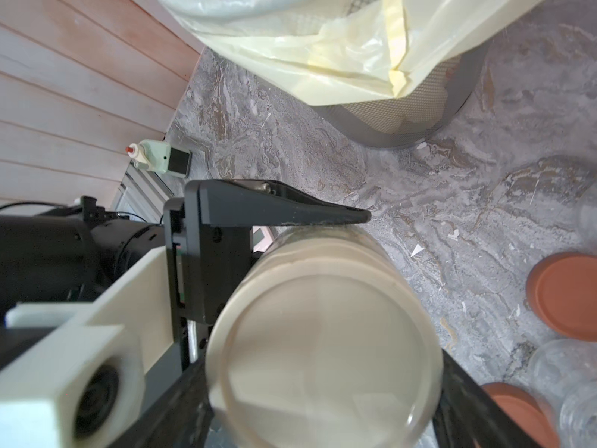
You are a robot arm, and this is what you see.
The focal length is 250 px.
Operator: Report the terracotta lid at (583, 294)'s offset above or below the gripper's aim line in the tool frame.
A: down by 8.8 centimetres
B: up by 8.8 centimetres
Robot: A
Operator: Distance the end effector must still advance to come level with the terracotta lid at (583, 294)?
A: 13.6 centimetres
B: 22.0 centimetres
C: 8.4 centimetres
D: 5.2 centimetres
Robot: A
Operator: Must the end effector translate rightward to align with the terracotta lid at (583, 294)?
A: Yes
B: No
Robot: A
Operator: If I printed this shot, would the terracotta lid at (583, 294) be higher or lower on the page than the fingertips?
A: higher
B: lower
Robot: A
